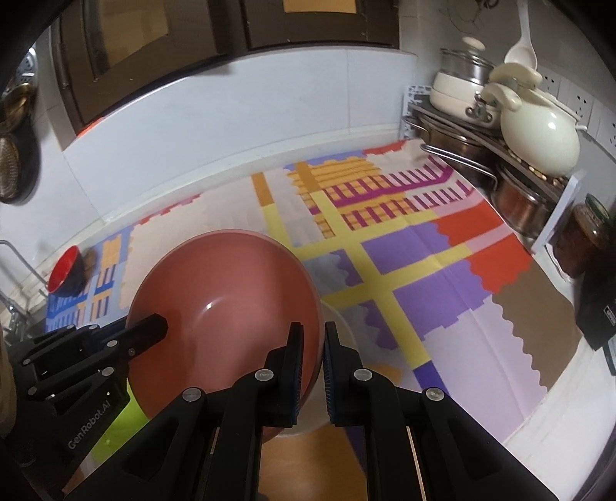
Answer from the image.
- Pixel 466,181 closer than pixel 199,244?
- No.
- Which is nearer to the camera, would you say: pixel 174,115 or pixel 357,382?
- Pixel 357,382.
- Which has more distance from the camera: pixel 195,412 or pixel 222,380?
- Pixel 222,380.
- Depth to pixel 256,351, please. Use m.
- 0.147 m.
